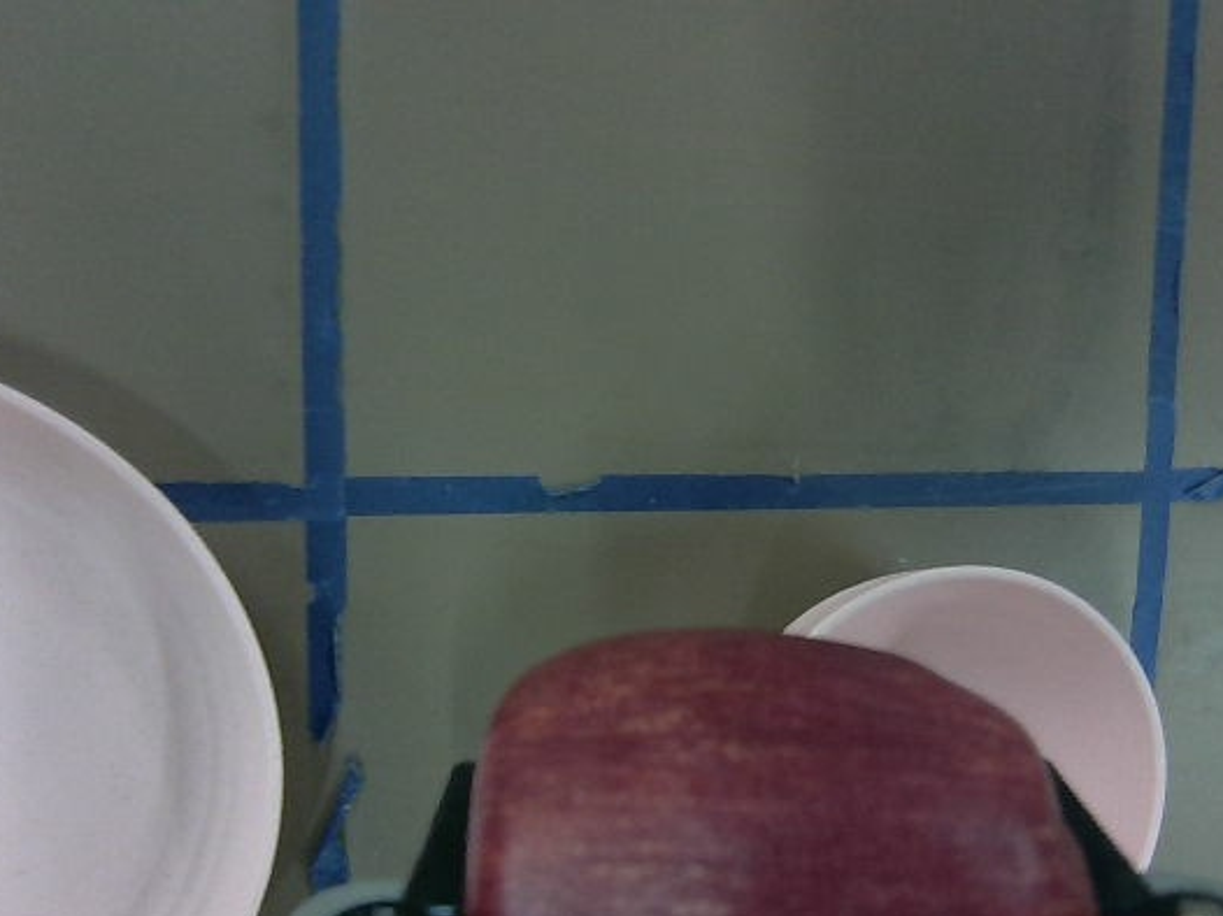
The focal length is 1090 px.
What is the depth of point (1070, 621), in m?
0.28
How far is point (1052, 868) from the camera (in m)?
0.12
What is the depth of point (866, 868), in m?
0.11
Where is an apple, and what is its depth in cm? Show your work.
Location: (780, 872)
Opposite edges: (468, 872), (1086, 872)
Span in pixels = 1086 - 468 = 618 px
Physical span ≈ 6.8 cm
Distance = focal length × physical span / span in pixels = 1090 × 6.8 / 618 = 12.0 cm
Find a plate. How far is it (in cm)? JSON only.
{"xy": [1003, 633], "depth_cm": 29.5}
